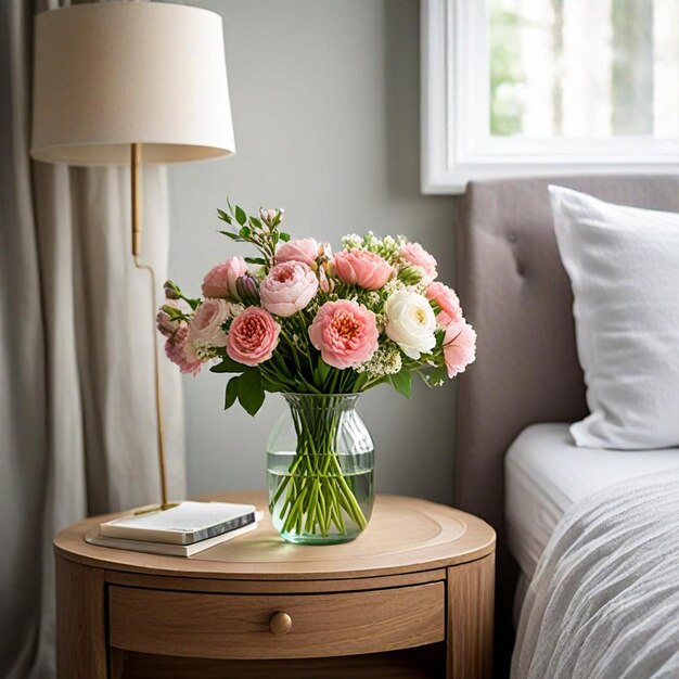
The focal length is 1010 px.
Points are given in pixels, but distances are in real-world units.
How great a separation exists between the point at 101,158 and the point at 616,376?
1038 mm

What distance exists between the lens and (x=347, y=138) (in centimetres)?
211

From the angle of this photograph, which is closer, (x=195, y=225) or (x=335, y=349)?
(x=335, y=349)

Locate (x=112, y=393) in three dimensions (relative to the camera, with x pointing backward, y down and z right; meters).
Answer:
(-2.00, 0.11, -0.45)

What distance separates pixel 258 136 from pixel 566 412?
849mm

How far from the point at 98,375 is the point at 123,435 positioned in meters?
0.13

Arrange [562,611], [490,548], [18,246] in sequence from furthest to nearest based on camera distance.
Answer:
1. [18,246]
2. [490,548]
3. [562,611]

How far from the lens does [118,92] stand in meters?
1.65

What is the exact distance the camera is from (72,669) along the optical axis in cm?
149

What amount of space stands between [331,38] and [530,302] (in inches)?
27.1

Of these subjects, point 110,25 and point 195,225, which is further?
point 195,225

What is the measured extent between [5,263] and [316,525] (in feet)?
2.96

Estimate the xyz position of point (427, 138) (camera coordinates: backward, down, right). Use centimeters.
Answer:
(-208, -42, 18)

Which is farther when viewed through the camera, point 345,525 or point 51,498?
point 51,498

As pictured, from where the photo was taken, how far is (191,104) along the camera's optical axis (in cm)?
169

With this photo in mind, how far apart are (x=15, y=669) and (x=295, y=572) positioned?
2.96 feet

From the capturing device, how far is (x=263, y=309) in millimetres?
1359

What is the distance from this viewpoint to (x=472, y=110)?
214 centimetres

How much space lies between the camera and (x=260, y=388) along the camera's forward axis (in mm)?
1431

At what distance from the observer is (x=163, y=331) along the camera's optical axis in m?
1.50

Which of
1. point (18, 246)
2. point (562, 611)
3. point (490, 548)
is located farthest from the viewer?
point (18, 246)

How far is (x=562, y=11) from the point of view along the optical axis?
2250 millimetres

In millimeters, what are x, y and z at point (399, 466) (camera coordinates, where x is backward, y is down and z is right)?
(-2152, 273, 129)
